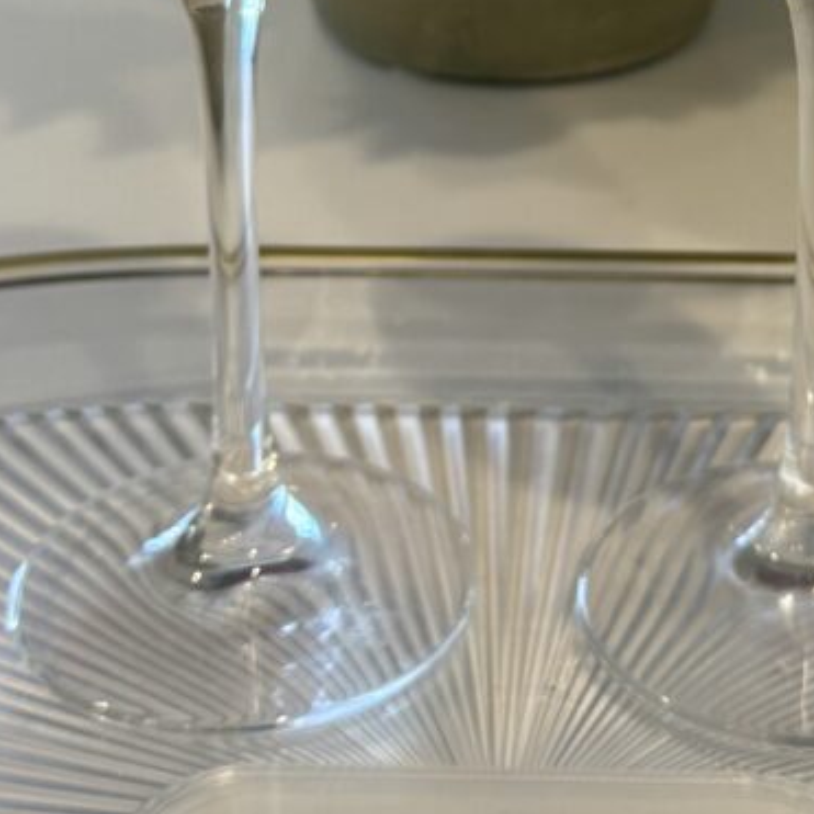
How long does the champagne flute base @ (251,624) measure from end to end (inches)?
approx. 2.5 inches

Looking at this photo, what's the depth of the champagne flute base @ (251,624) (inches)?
approx. 20.6 inches

